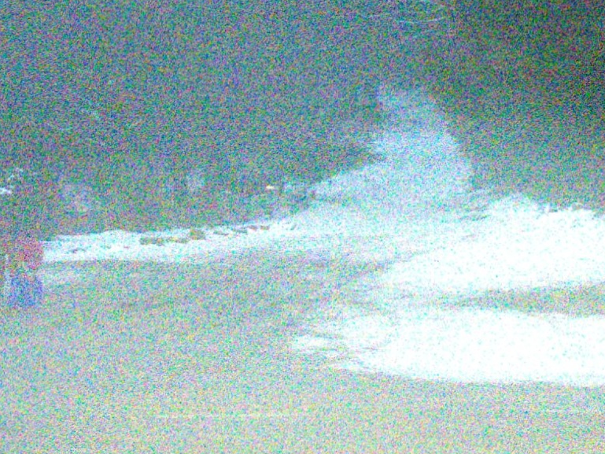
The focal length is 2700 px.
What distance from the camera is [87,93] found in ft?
241

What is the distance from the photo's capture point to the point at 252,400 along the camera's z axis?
2019cm

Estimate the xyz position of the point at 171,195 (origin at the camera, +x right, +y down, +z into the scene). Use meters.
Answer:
(-3.71, -0.89, 76.79)

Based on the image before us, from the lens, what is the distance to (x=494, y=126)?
41372 millimetres

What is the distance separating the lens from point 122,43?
7133 centimetres

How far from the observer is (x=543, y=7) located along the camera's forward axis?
4373 cm

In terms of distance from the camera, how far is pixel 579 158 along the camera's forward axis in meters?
40.1

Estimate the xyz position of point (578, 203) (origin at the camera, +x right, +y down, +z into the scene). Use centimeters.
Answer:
(415, -35, 4049)

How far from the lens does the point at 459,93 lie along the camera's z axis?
4314 cm

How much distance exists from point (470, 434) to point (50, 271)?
925 inches

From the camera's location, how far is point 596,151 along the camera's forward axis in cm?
4069

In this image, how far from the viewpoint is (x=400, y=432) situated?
57.9ft

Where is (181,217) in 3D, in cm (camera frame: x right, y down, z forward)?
(-345, -27, 7674)
